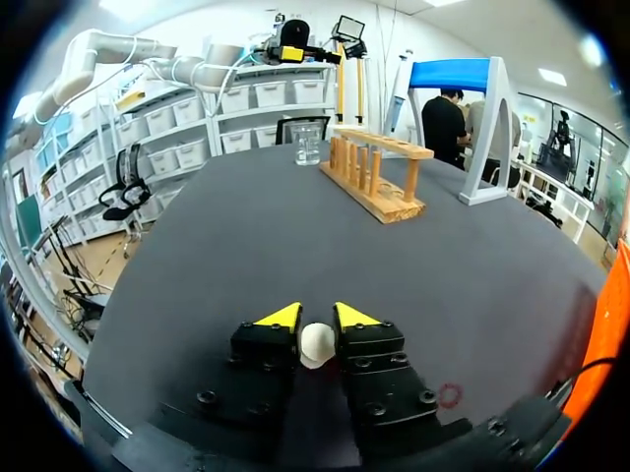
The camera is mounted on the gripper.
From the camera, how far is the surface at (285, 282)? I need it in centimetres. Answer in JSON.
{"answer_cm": 16.3}
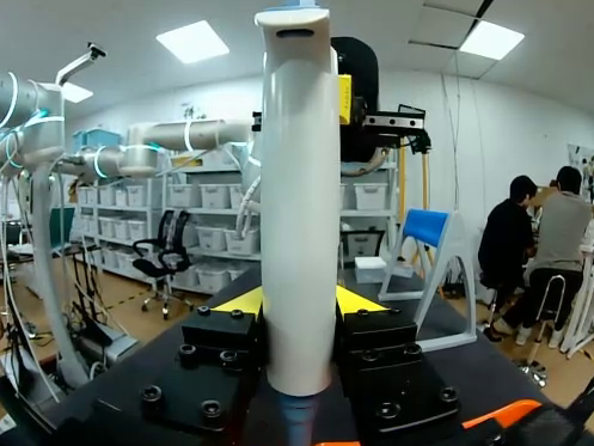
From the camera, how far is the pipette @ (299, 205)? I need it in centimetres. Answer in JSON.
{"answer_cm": 9.5}
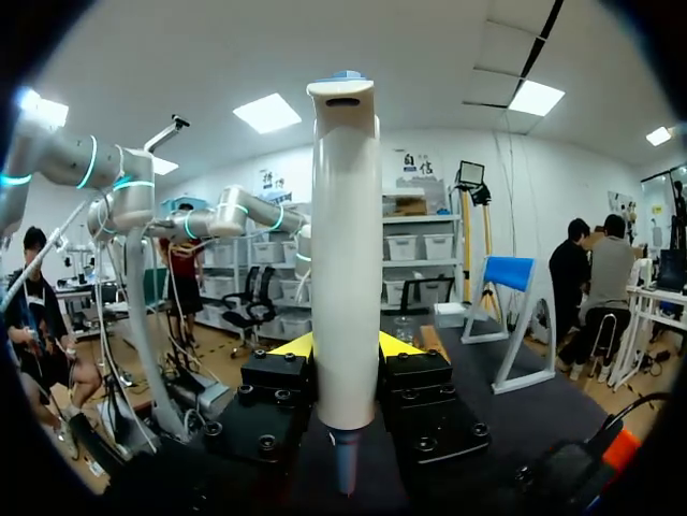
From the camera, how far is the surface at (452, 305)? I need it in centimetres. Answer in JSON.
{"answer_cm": 82.1}
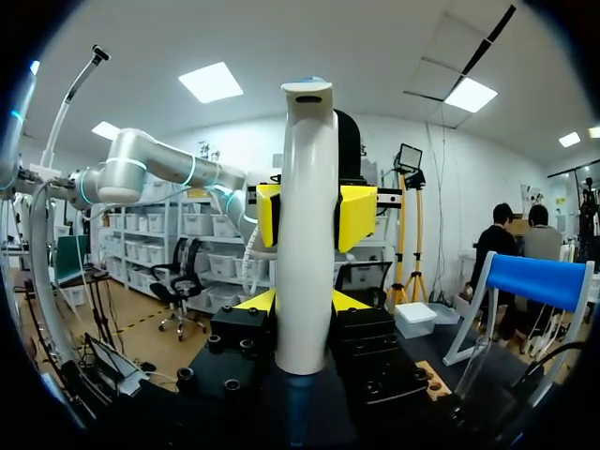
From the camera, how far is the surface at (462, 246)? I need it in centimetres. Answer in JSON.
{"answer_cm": 211.3}
